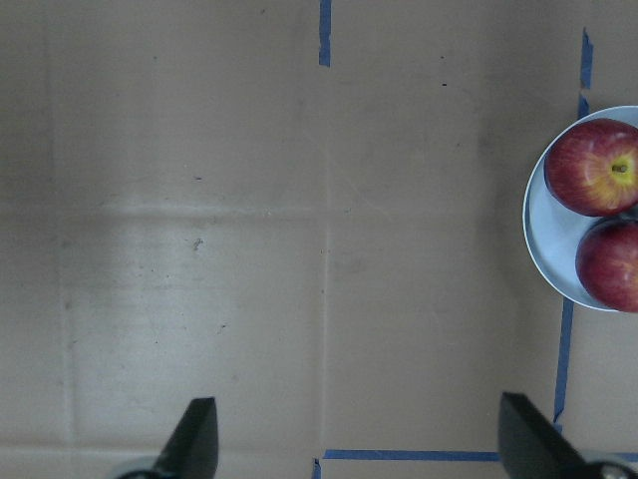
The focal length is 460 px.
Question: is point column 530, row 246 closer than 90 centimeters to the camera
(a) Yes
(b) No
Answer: a

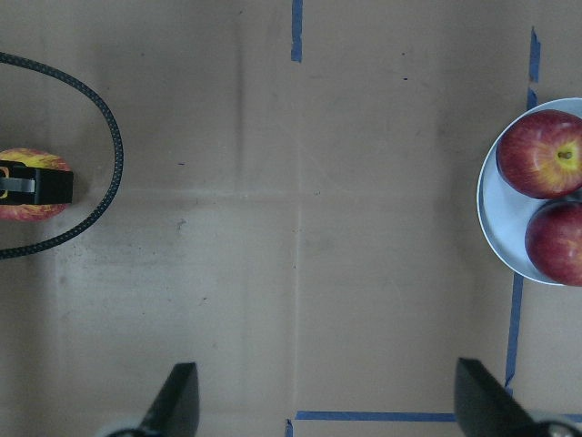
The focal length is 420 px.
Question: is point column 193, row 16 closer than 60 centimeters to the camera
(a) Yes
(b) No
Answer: a

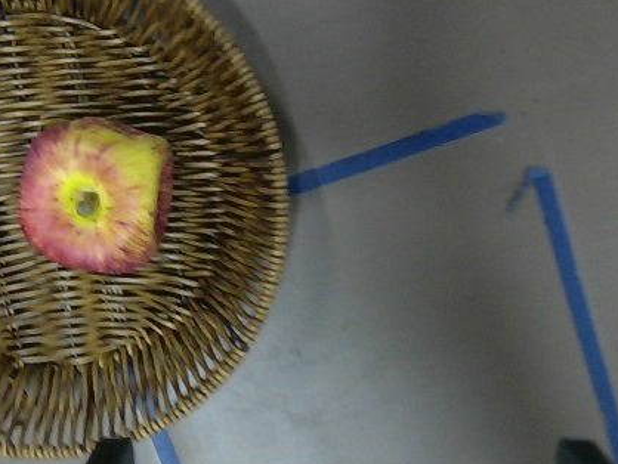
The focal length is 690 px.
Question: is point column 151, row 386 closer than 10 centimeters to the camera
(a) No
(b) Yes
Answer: a

